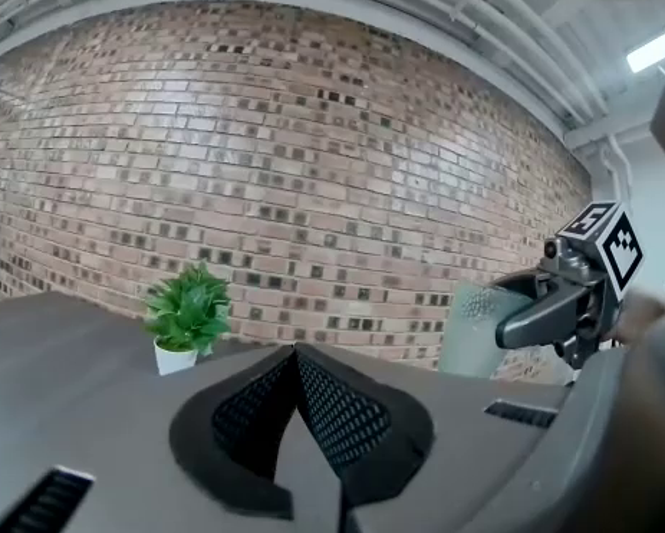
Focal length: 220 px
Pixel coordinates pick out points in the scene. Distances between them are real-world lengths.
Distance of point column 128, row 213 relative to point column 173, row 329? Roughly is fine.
My estimate is 57 centimeters.
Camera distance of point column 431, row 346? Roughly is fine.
The depth is 96 centimeters.
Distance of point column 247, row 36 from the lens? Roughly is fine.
The camera is 60 centimeters from point column 247, row 36.
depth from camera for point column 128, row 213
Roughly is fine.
Point column 128, row 213 sits about 57 centimeters away.
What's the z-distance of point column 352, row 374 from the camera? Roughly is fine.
Maybe 8 centimeters.
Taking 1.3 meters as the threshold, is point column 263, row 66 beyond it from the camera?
No.
